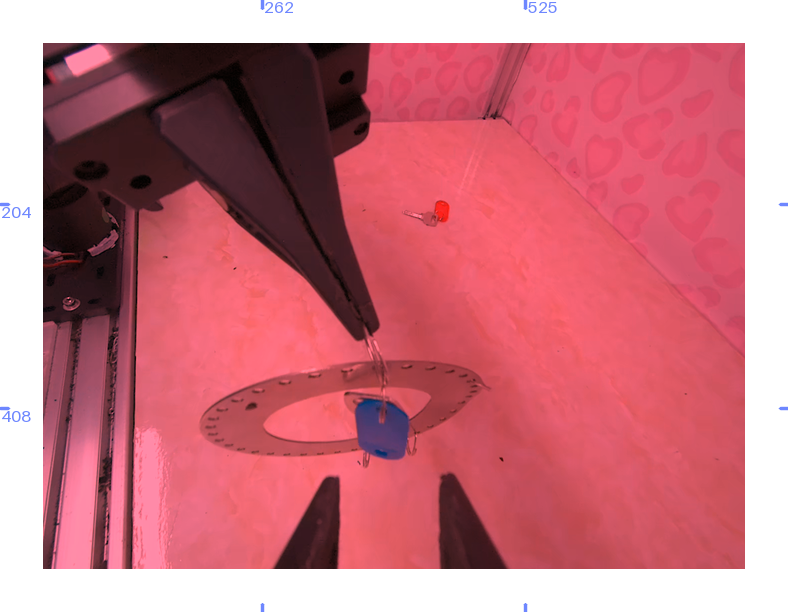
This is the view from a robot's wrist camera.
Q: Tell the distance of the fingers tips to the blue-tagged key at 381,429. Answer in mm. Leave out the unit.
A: 47
